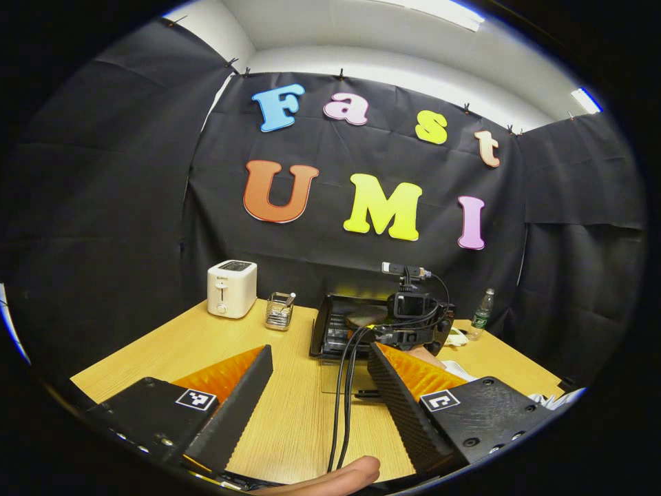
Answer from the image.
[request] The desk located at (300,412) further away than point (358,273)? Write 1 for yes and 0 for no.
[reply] 0
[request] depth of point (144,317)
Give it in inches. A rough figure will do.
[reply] I'd say 24 inches.
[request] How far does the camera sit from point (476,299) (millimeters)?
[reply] 940 millimeters, roughly.
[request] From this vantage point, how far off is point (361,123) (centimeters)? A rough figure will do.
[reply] I'd say 90 centimeters.
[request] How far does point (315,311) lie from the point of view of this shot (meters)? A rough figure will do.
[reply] It's 0.78 meters away.
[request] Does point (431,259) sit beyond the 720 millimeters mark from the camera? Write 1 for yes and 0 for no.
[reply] 1
